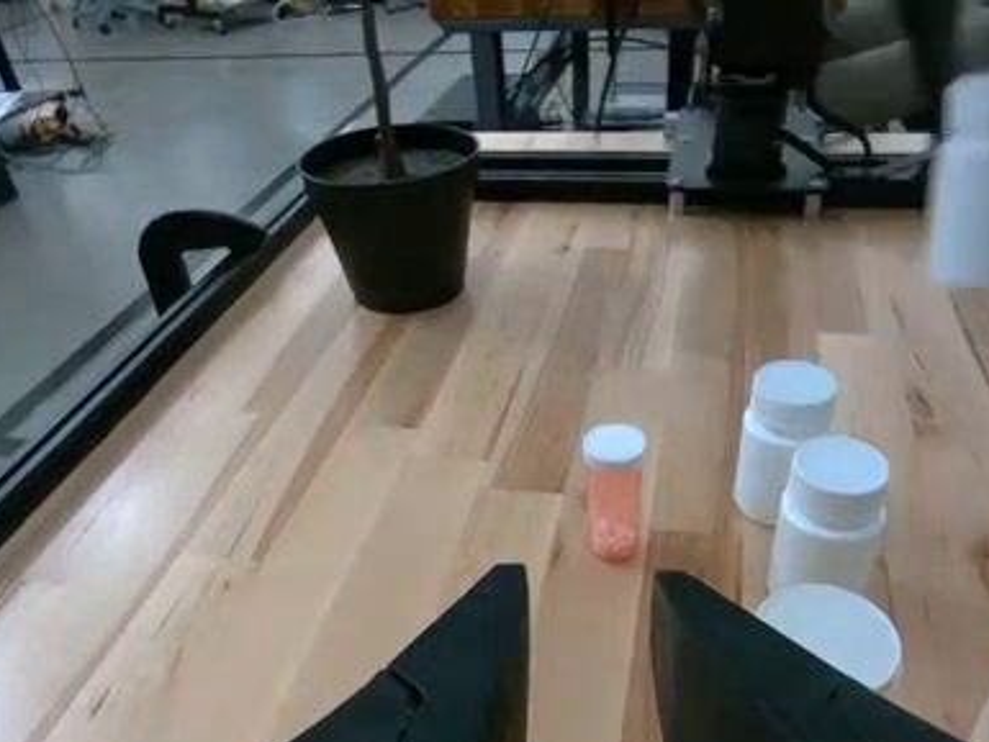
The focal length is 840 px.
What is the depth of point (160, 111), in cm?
408.6
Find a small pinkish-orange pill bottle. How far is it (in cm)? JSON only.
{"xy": [612, 445], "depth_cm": 34.9}
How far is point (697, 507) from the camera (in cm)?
40.5
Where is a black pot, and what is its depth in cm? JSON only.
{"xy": [396, 219], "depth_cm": 52.4}
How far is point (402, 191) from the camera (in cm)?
51.0
